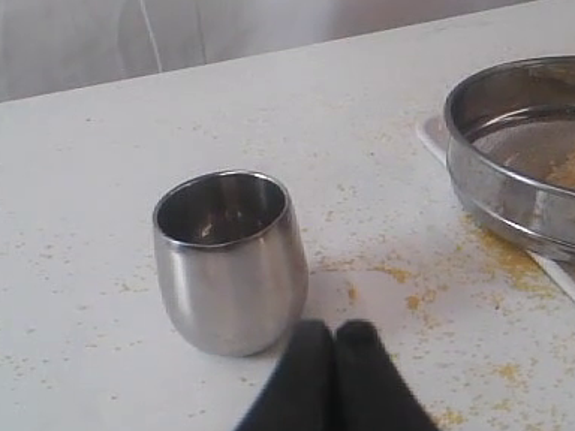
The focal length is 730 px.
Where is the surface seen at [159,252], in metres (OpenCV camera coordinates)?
(-0.060, 0.017, 0.351)

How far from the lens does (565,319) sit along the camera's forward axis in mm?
376

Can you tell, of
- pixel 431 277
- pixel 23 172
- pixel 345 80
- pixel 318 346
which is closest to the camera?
pixel 318 346

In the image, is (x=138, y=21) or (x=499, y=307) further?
(x=138, y=21)

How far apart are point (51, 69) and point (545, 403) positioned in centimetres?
61.0

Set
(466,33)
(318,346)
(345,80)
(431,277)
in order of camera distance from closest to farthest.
(318,346), (431,277), (345,80), (466,33)

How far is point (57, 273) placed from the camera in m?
0.452

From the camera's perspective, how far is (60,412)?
358 mm

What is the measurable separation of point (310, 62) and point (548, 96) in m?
0.254

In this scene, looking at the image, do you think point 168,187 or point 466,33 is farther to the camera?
point 466,33

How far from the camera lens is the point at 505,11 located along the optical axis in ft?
2.570

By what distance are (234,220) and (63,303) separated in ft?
0.370

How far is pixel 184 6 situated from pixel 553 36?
1.226ft

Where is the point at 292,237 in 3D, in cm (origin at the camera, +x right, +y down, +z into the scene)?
(0.3, 1.0, 35.8)

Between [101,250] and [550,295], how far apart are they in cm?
26.8

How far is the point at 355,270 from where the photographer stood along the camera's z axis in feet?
1.395

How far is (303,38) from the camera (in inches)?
31.58

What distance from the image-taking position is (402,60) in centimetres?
69.4

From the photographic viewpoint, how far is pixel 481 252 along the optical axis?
0.429 m

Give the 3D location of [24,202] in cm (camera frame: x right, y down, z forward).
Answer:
(-18.3, -0.9, 52.9)

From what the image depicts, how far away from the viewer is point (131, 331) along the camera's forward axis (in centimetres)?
40.0

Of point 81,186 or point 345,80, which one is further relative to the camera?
point 345,80

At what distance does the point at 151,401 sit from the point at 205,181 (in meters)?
0.110
